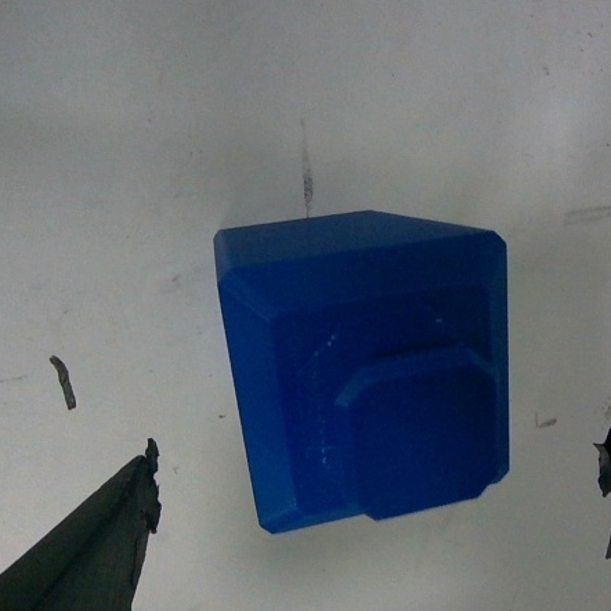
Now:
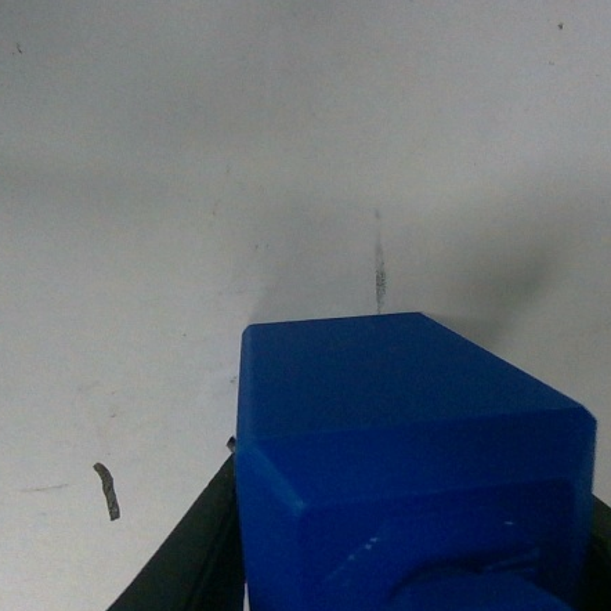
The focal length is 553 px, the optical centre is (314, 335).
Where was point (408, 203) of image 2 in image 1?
[331, 114]
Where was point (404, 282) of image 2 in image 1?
[330, 188]
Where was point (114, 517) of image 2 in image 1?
[71, 407]
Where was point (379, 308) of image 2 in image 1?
[307, 213]
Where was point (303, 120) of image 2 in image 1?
[229, 34]
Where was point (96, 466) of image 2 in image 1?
[51, 359]
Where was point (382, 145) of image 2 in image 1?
[304, 58]
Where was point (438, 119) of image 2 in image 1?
[357, 33]
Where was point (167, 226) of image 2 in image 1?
[107, 134]
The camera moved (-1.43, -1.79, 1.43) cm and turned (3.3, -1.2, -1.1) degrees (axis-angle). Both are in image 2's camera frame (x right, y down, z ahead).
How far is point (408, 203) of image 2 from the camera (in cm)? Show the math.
Same point in image 1: (331, 114)
Lens distortion: small
Without the rotation = (331, 114) rotated by (-3.3, 1.2, 1.1) degrees = (346, 150)
Shift in x = 346 - 408 = -62 px
Pixels from centre = 346 - 314 = 32 px
Depth = (focal length * move right - pixels from centre * move ahead) / shift = (553 * (-1.43) - 32 * 1.43) / (-62) = (-790.79 - 45.76) / (-62) = -836.55 / (-62) = 13.5 cm
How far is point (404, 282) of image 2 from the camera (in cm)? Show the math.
Same point in image 1: (330, 188)
Lens distortion: small
Without the rotation = (330, 188) rotated by (-3.3, 1.2, 1.1) degrees = (344, 222)
Shift in x = 344 - 404 = -60 px
Pixels from centre = 344 - 314 = 30 px
Depth = (focal length * move right - pixels from centre * move ahead) / shift = (553 * (-1.43) - 30 * 1.43) / (-60) = (-790.79 - 42.9) / (-60) = -833.69 / (-60) = 13.9 cm
